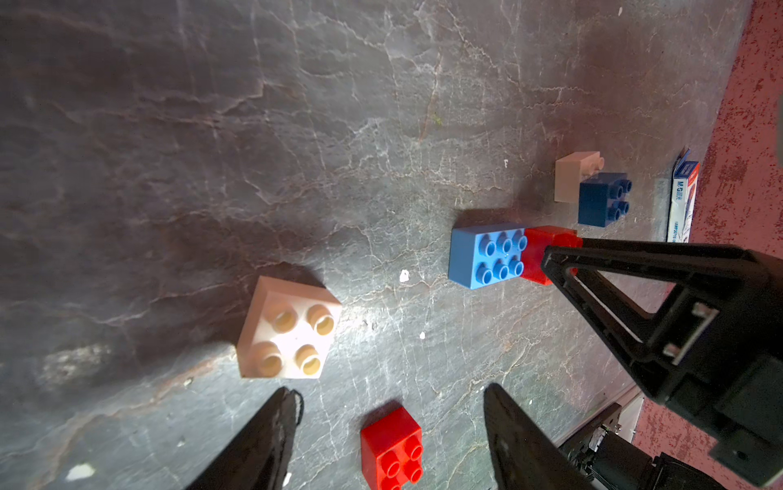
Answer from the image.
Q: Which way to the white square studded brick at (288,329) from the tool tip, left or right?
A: left
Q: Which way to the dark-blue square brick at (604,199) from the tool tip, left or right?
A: right
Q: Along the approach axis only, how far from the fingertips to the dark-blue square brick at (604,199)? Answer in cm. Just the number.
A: 13.3
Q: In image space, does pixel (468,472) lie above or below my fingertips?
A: below
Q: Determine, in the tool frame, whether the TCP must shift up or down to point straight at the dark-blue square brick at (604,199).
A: up
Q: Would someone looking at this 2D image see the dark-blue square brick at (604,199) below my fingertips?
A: no
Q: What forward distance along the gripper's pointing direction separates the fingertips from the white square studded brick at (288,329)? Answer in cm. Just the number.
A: 1.5
